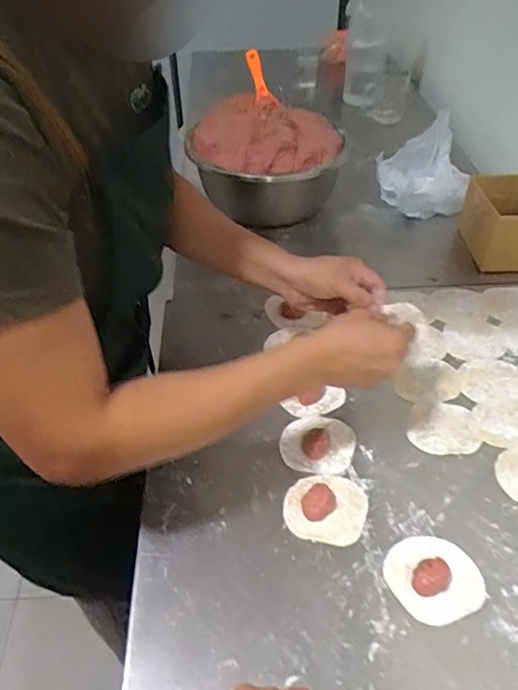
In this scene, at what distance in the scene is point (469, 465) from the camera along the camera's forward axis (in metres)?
0.61

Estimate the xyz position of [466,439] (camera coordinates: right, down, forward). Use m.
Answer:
(0.243, 0.111, 0.633)

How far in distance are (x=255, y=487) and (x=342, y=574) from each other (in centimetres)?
12.5

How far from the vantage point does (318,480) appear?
1.940 feet

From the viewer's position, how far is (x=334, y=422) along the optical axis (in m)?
0.65

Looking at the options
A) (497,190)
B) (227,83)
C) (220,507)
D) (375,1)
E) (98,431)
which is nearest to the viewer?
(98,431)

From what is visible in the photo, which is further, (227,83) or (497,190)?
(227,83)

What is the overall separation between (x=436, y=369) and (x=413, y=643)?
1.108ft

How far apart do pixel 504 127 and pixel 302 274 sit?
0.62 meters

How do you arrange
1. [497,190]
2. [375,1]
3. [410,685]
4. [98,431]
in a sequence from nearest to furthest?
[98,431], [410,685], [497,190], [375,1]

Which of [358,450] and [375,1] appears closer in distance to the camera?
[358,450]

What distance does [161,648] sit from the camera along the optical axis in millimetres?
480

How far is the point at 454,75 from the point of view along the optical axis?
1003 mm

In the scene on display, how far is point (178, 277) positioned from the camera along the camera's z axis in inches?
29.48

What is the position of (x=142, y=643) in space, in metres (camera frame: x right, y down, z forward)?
(-0.104, 0.266, 0.482)

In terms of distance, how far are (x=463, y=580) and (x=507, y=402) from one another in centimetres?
24.8

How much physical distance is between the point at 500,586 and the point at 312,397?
0.929 ft

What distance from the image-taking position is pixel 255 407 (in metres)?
0.48

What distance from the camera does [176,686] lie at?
46.4 cm

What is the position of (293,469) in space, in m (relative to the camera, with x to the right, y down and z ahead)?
(0.039, 0.139, 0.603)

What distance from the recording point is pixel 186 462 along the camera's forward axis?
0.61 meters

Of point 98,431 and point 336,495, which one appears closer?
point 98,431

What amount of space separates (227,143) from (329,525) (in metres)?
0.64
